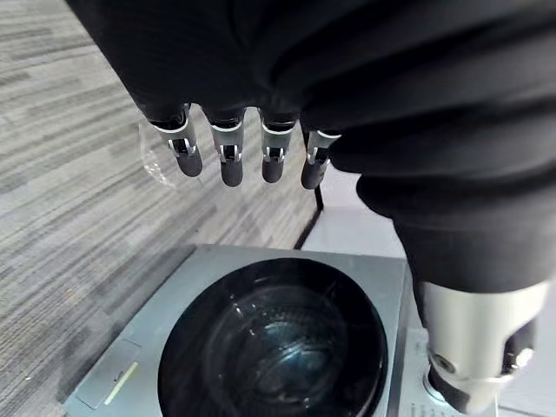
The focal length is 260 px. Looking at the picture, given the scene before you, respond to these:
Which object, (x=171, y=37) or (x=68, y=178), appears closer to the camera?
(x=171, y=37)

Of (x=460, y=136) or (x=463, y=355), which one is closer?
(x=460, y=136)

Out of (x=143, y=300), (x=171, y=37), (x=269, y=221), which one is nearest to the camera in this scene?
(x=171, y=37)

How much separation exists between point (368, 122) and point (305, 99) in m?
0.018

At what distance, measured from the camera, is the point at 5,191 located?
482mm

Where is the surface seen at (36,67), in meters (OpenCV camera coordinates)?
(-0.486, -0.292, 0.503)

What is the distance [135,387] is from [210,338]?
16.5cm

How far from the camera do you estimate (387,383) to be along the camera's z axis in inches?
15.48

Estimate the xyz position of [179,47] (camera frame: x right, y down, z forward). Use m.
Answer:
(-0.027, -0.044, 0.068)

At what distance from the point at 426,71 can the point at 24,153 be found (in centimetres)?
70.2

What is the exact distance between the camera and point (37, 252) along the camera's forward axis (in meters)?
0.527

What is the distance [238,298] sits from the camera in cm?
60.6

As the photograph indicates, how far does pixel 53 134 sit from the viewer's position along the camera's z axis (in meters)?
0.538

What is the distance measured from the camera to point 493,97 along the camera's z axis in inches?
2.78

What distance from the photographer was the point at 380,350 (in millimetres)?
413

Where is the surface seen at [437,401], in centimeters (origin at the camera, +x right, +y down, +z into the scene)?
(20.7, 25.1, 35.7)

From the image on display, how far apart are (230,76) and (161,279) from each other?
2.615ft

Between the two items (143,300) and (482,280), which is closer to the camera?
(482,280)

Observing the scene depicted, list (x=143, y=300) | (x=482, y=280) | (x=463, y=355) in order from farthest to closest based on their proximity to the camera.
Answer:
(x=143, y=300), (x=463, y=355), (x=482, y=280)

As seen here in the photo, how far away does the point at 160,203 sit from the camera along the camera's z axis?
29.49 inches

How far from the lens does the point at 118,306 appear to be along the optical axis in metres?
0.667

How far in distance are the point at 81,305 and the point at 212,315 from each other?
30.4 cm

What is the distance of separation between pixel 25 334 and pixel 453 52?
30.12 inches
